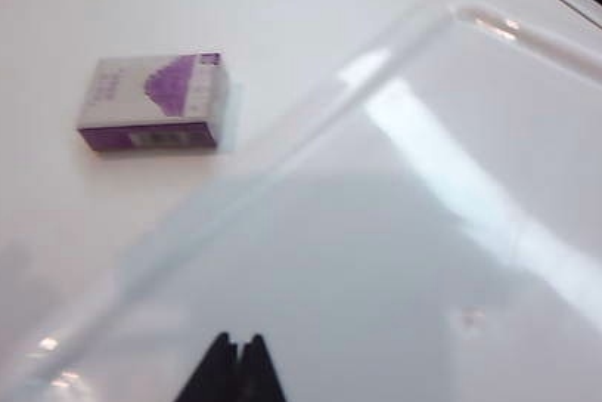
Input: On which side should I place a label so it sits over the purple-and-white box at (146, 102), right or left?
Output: left
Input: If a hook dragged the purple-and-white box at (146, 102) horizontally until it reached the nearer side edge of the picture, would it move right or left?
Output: left
